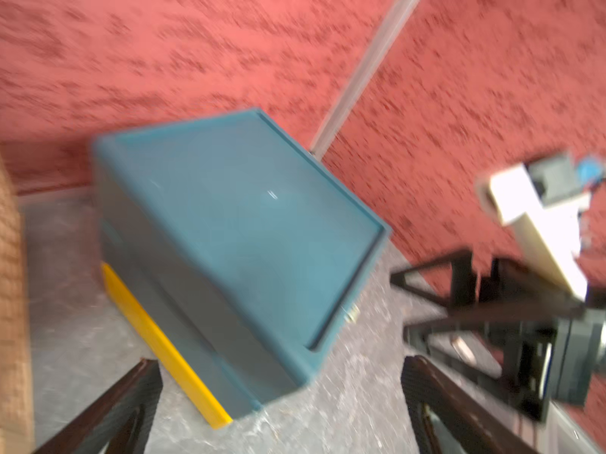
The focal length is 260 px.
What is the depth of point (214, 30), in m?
0.371
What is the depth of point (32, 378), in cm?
25.4
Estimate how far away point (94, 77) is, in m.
0.322
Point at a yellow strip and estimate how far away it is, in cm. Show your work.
Location: (195, 388)
Endpoints: (102, 272), (224, 425)
Span in pixels = sqrt((224 - 102)^2 + (425 - 272)^2) = 196 px
Physical span: about 20.3 cm
Depth = focal length * physical span / span in pixels = 260 * 20.3 / 196 = 26.9 cm
